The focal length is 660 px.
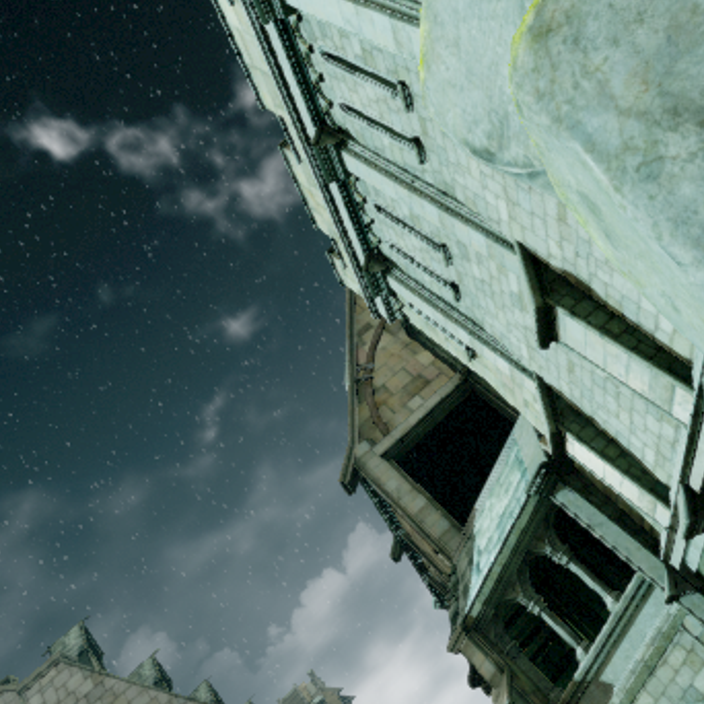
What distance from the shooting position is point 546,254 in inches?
344

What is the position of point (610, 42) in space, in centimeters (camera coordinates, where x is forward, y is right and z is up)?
(204, 87, 105)

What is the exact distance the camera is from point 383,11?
8.12 meters

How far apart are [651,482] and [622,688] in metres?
4.93

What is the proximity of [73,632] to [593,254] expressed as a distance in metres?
30.8

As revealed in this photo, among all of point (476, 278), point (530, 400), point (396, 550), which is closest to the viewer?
point (476, 278)

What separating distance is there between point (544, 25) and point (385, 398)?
18.6 m

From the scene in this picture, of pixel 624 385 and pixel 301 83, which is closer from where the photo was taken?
pixel 624 385

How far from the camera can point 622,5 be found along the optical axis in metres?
2.00

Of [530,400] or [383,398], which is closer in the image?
[530,400]

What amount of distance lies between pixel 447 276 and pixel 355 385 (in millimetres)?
8960

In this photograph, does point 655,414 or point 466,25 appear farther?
point 655,414

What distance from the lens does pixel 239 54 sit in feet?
43.1

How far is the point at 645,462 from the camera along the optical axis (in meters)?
10.1

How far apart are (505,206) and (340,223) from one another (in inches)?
249

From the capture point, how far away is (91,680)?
23.4 metres

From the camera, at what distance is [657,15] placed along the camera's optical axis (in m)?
1.92

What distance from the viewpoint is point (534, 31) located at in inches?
88.5

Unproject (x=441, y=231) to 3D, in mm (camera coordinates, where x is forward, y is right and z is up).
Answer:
(11495, 1638, 2163)

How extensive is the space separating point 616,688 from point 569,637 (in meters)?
1.30

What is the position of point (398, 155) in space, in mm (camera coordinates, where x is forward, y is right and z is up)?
(10907, 825, 3329)

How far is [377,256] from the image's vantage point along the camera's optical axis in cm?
1484

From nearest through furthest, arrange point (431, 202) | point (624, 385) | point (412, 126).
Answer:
point (624, 385) → point (412, 126) → point (431, 202)
